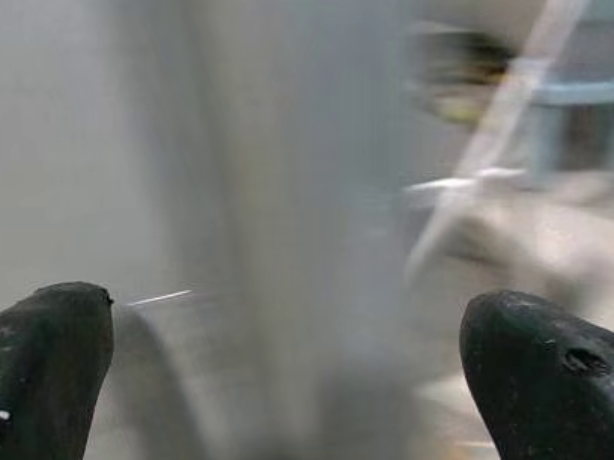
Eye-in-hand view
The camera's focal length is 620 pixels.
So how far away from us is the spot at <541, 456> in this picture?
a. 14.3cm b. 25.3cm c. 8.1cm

c. 8.1cm

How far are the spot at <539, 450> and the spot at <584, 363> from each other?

1.4cm

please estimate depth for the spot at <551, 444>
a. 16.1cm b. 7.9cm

b. 7.9cm

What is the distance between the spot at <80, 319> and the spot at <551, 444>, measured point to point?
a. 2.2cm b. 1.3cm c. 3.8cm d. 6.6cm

d. 6.6cm

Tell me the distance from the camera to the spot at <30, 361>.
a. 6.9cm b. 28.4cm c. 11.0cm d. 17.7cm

a. 6.9cm

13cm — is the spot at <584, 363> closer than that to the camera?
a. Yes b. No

a. Yes

